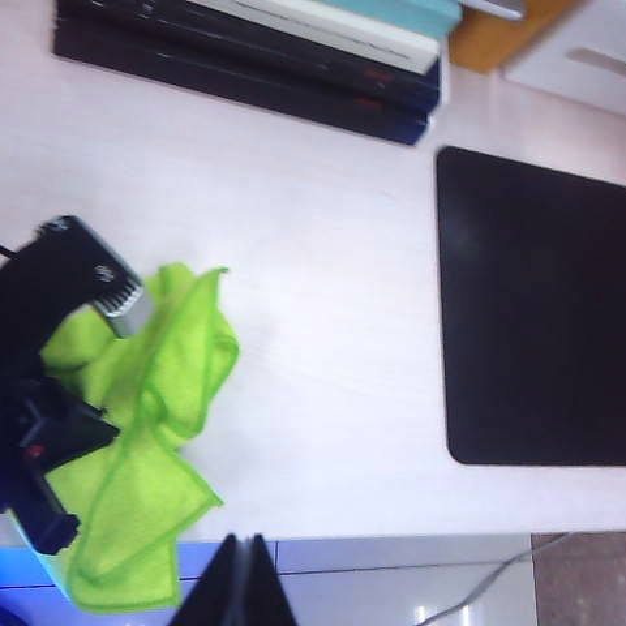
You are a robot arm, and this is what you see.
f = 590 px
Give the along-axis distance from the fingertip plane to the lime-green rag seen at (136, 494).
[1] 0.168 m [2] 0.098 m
1

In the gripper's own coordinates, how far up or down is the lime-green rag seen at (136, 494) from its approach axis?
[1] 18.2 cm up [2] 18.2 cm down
2

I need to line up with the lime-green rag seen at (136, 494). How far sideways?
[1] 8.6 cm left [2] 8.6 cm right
1

